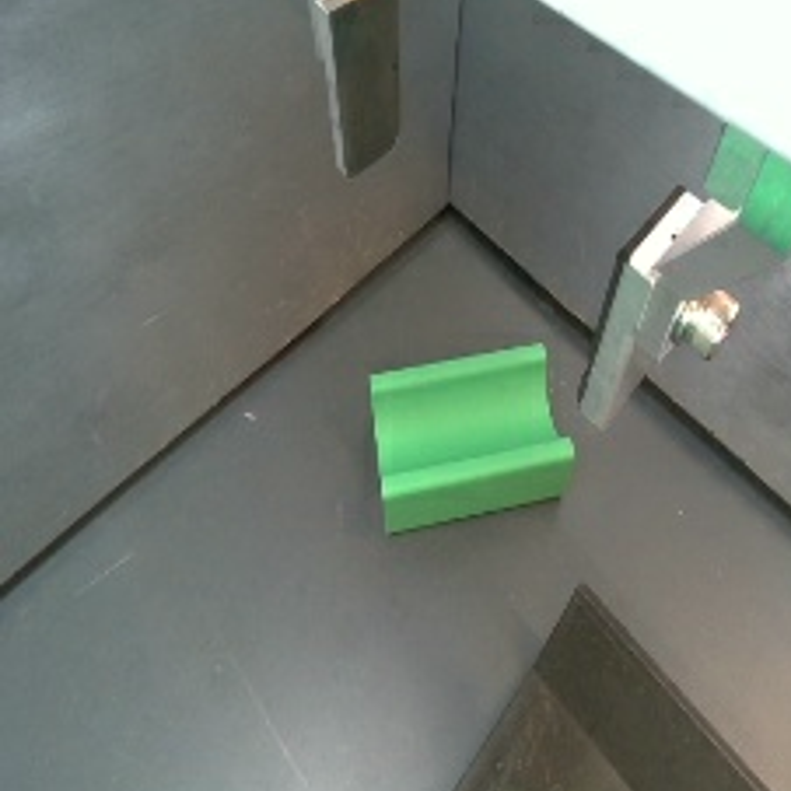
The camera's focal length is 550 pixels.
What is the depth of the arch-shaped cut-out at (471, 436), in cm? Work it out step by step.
Actual span ≈ 9.8 cm
Edges: (379, 454), (551, 421)
Apparent span = √((551 - 379)² + (454 - 421)²) = 175 px
Distance = focal length × actual span / apparent span = 550 × 9.8 / 175 = 30.8 cm
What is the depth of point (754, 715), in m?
0.258
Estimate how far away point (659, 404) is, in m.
0.338
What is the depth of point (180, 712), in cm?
25.7
